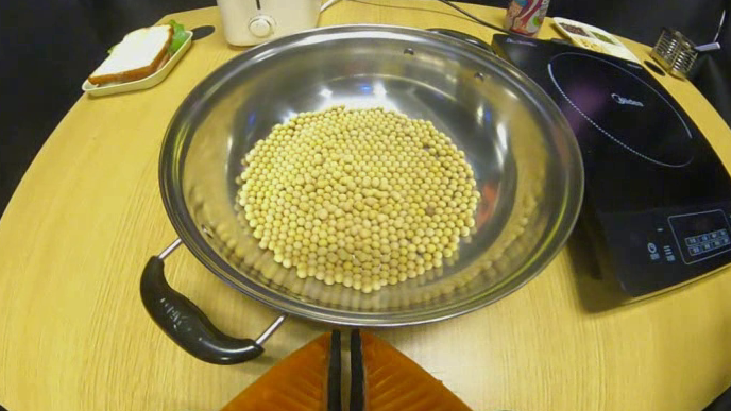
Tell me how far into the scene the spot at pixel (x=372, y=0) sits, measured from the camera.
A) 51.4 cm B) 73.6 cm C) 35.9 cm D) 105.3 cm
A)
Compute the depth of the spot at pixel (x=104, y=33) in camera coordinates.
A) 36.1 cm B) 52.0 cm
B)
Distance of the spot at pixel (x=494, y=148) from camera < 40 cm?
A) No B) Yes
B)
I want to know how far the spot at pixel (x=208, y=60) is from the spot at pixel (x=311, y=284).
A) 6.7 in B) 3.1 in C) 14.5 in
C)
